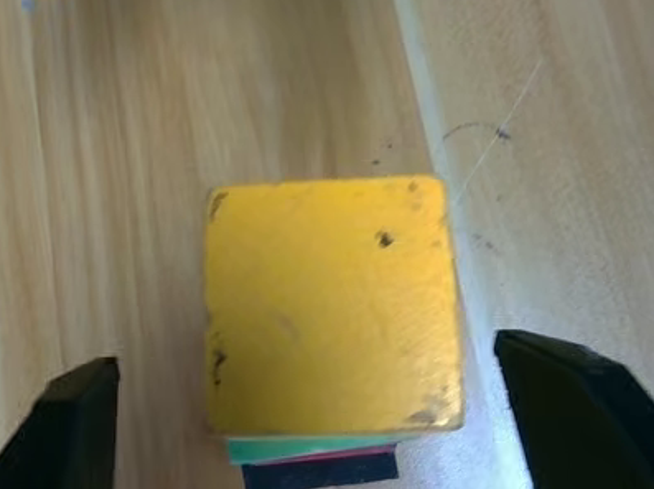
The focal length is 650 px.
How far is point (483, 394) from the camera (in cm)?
20.9
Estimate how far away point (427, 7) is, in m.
0.236
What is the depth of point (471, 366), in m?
0.211
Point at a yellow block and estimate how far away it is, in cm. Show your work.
Position in the image: (333, 330)
Edge pixels: (327, 181), (336, 433)
Size in the image = √((336 - 327)² + (433 - 181)²) = 252 px
Real size ≈ 4.5 cm
Distance = focal length · real size / size in the image = 650 · 4.5 / 252 = 11.6 cm
